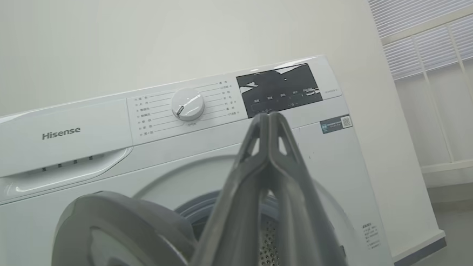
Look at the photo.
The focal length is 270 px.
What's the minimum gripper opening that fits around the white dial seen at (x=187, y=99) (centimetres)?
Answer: 5.7 cm
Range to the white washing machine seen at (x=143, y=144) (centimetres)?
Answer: 43.4 cm
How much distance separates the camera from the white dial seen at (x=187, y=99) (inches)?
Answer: 18.0 in
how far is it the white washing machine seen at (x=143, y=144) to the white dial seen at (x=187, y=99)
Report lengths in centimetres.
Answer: 10.0 cm
